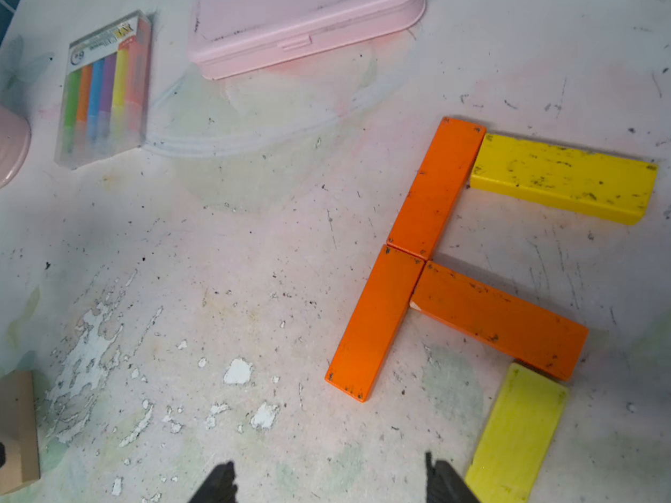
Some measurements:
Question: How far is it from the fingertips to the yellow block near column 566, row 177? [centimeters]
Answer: About 20.6 centimeters

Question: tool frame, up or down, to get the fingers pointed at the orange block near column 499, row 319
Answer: Down

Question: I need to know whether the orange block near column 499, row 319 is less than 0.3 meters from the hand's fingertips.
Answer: Yes

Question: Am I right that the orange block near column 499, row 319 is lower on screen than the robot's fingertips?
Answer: No

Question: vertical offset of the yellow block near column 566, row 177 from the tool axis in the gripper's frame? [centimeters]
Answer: 4.0 centimeters up

